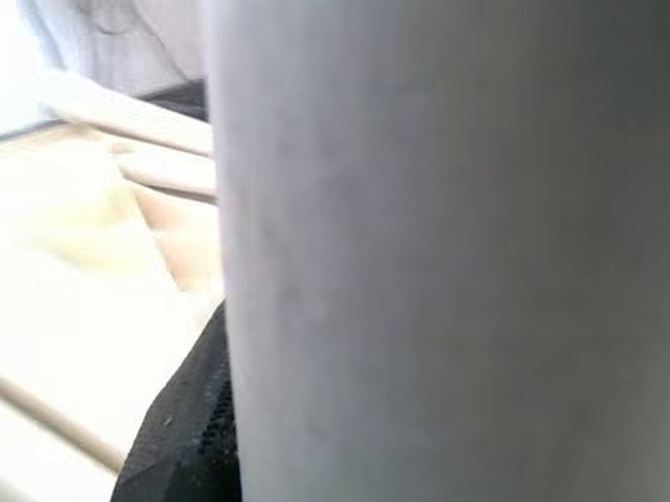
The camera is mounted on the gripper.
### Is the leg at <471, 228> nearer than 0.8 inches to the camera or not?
No

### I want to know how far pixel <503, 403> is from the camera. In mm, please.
53 millimeters

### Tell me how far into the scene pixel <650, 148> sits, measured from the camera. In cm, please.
4.2 centimeters

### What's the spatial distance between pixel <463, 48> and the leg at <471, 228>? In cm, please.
1.5 centimeters

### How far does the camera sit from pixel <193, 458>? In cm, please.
6.0 centimeters

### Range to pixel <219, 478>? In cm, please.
6.2 centimeters

